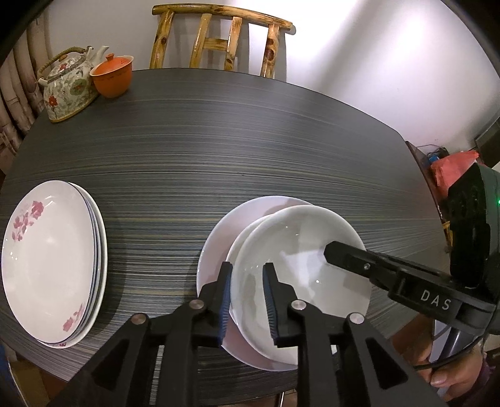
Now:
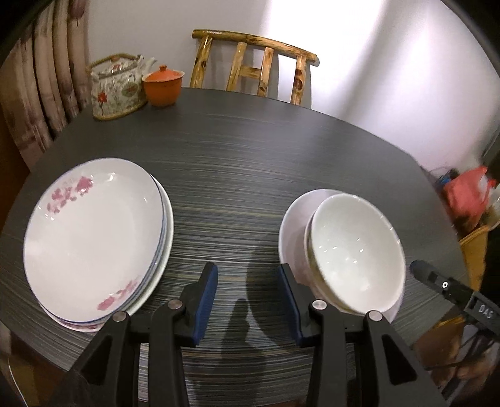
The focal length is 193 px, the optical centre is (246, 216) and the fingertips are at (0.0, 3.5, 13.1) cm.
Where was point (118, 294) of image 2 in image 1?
[75, 315]
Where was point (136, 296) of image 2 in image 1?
[86, 318]
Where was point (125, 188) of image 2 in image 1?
[69, 208]
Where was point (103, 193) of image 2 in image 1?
[53, 215]
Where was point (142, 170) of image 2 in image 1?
[80, 189]
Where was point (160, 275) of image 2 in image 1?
[102, 297]
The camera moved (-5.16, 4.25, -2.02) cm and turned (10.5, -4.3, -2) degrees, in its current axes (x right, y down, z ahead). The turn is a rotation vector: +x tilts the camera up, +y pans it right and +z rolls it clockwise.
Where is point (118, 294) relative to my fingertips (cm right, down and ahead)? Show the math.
Same point in image 1: (75, 315)
Lens distortion: too large to triangulate
Depth ≈ 12.0 cm
Right of the camera ≈ -10.2 cm
Down from the camera ≈ 6.2 cm
From the fingertips = (right, down, depth) − fingertips = (-10.2, 6.2, 12.0) − (0.0, 3.5, 13.1) = (-10.2, 2.7, -1.1) cm
Between the fingers? no
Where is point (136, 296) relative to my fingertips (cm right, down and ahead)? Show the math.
Same point in image 1: (86, 318)
Lens distortion: too large to triangulate
Depth ≈ 11.7 cm
Right of the camera ≈ -8.2 cm
Down from the camera ≈ 5.9 cm
From the fingertips = (right, down, depth) − fingertips = (-8.2, 5.9, 11.7) − (0.0, 3.5, 13.1) = (-8.2, 2.4, -1.4) cm
Between the fingers? no
